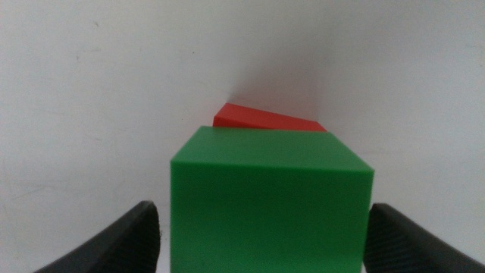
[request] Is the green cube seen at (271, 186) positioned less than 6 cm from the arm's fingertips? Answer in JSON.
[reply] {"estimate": true}
